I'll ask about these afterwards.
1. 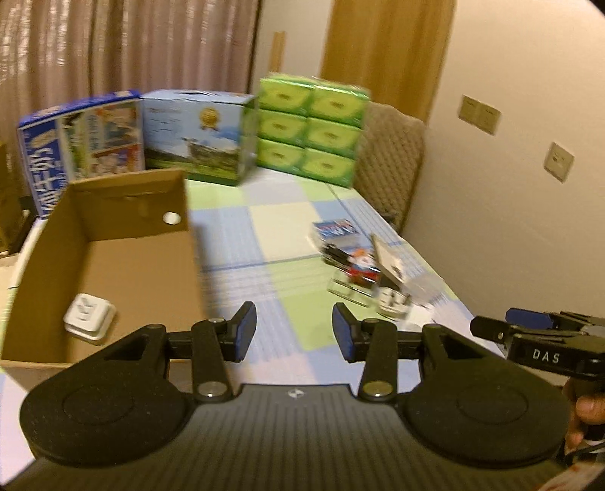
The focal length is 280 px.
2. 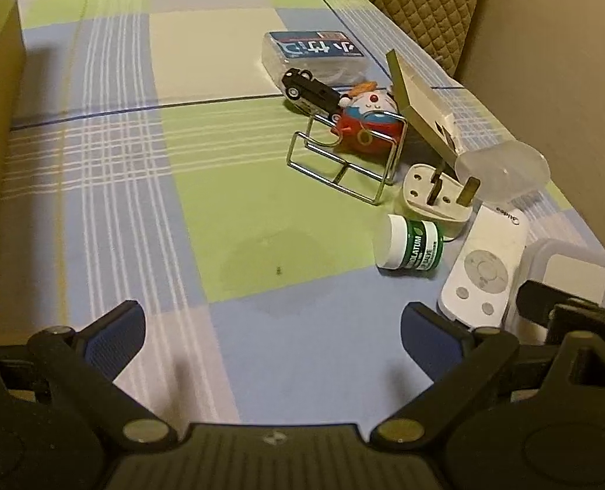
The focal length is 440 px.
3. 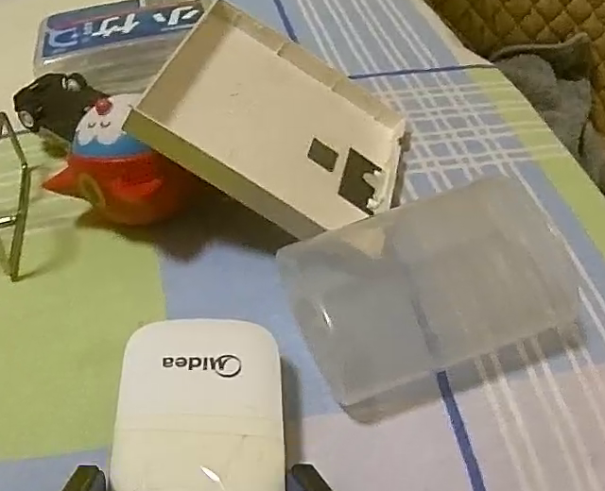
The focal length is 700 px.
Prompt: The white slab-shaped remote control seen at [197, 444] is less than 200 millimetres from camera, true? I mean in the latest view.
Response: Yes.

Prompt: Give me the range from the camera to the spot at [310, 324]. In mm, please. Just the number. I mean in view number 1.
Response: 385

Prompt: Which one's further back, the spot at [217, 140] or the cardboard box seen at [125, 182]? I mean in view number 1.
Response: spot at [217, 140]

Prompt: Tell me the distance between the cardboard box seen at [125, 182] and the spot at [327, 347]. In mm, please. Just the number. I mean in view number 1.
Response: 398

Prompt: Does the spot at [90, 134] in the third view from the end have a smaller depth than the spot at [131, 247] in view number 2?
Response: No.

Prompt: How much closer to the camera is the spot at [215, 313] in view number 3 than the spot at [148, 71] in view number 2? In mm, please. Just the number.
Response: 117

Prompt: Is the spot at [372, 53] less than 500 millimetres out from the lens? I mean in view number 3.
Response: Yes.

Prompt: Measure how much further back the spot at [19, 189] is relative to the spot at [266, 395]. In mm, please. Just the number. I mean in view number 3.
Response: 117

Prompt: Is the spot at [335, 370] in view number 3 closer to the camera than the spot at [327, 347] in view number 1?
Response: Yes.

